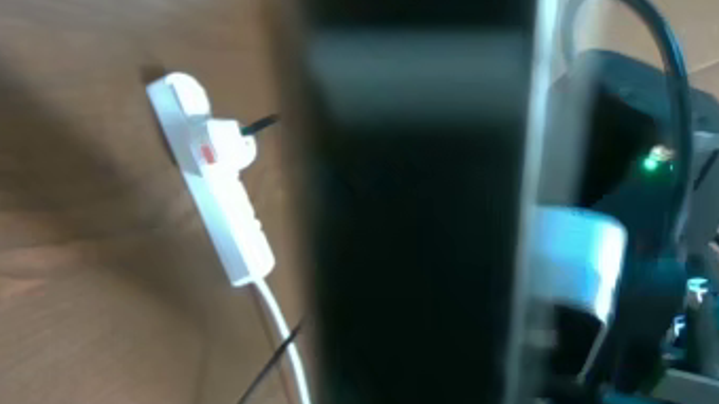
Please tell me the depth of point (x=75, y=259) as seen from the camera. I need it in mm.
~487 millimeters.
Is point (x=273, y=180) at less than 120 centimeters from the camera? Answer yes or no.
Yes.
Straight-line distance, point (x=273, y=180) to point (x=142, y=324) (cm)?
~33.4 centimeters.
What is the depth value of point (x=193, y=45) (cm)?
~77.3 centimeters.
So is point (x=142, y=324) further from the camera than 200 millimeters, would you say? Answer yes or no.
Yes.
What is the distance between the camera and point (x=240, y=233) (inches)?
~25.9 inches.
